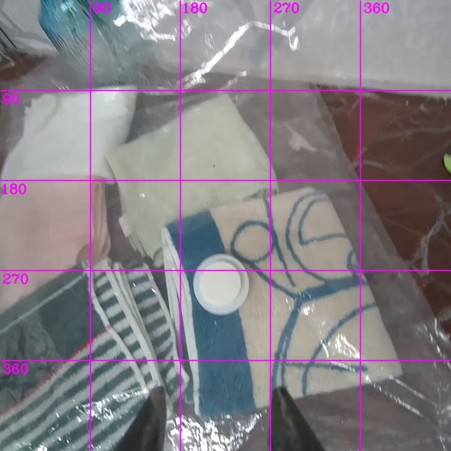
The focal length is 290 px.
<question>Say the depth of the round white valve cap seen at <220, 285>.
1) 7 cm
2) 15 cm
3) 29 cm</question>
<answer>3</answer>
